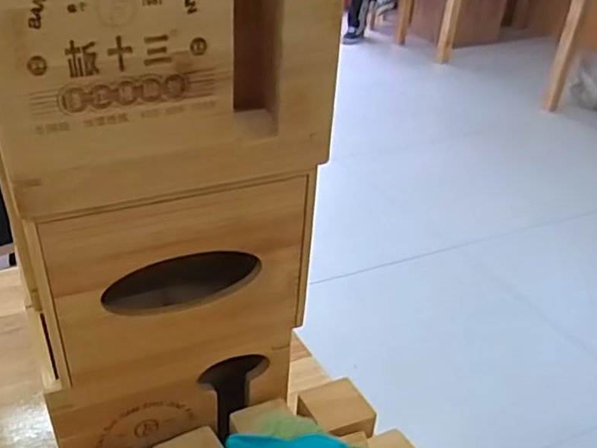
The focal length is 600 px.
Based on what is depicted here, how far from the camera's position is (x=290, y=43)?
0.30m

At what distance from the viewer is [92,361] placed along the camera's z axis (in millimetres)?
336

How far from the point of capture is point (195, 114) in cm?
29.1

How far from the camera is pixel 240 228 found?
339 millimetres

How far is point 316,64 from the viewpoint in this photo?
1.025ft

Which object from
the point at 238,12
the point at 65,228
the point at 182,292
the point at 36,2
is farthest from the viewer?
the point at 182,292

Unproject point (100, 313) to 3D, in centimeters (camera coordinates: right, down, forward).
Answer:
(-11.2, 5.0, 32.4)

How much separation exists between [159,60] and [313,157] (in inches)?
4.01

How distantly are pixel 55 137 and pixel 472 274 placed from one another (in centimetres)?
189.9

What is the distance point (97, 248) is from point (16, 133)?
0.07 m

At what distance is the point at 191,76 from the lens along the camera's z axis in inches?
11.10

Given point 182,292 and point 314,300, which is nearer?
point 182,292

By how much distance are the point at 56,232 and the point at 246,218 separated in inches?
4.08

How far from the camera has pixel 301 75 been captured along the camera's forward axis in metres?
0.31

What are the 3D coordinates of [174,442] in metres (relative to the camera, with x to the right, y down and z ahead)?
(-0.084, 0.148, 0.386)

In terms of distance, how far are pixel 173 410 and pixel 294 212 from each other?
0.16 metres

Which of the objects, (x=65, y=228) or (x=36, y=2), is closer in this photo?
(x=36, y=2)

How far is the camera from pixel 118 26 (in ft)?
0.84

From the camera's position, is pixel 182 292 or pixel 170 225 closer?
pixel 170 225

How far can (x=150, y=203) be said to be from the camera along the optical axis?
11.95 inches

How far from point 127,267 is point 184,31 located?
0.12 metres

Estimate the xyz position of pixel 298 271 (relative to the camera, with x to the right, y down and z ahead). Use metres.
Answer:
(-0.001, 0.030, 0.374)

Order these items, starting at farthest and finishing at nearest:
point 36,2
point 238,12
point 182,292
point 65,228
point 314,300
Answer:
point 314,300 > point 182,292 > point 238,12 > point 65,228 > point 36,2
